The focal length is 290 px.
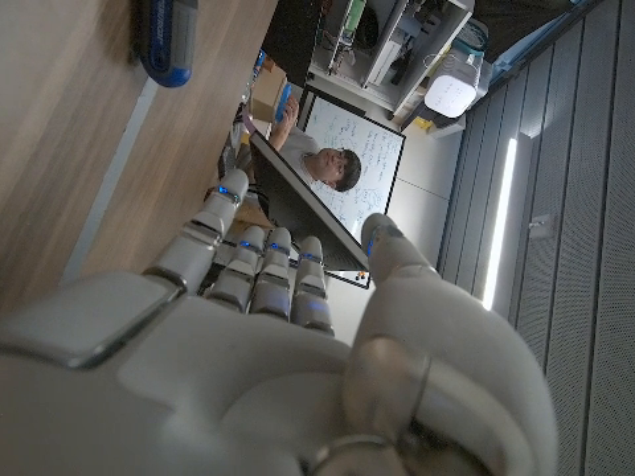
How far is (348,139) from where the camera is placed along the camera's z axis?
2234 mm

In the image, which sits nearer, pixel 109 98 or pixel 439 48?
pixel 109 98

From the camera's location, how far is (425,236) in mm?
2467

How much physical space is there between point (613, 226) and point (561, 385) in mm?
712

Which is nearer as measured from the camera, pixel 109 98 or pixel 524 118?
pixel 109 98

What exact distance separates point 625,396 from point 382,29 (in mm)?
2313

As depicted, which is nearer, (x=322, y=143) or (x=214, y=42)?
(x=214, y=42)

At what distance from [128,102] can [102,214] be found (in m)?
0.082

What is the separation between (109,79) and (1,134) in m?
0.078

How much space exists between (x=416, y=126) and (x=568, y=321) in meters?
1.824

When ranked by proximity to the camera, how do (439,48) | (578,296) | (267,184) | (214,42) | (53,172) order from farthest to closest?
(439,48)
(578,296)
(267,184)
(214,42)
(53,172)

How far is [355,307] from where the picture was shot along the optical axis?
2319 millimetres

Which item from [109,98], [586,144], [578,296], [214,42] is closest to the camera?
[109,98]

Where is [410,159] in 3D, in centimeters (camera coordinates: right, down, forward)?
(81.7, -63.3, 253.4)

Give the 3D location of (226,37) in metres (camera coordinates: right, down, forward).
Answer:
(-0.112, -0.231, 0.376)

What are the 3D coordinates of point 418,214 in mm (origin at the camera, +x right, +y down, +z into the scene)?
(872, -182, 2478)

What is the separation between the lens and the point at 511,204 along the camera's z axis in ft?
5.902

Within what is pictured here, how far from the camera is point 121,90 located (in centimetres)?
21.5

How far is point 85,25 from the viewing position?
169 millimetres

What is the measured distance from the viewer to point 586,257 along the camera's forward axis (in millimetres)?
1348

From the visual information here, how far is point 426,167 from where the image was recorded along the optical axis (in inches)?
100.75

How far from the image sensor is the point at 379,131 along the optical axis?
2279 mm

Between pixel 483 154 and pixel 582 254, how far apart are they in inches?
48.43
